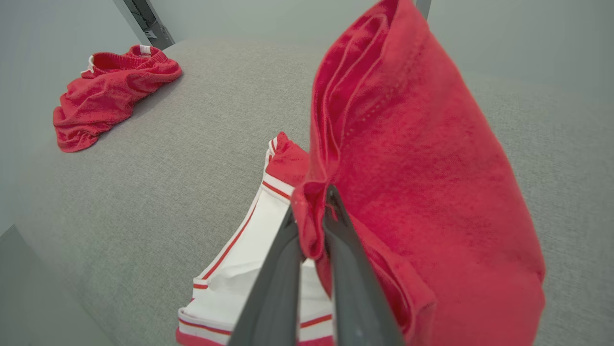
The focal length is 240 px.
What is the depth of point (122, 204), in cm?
28.6
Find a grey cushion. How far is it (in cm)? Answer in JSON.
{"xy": [133, 204], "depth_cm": 28.2}
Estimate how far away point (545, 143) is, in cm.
24.1
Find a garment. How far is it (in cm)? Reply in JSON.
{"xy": [122, 77], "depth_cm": 33.5}
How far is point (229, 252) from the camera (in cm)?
22.1
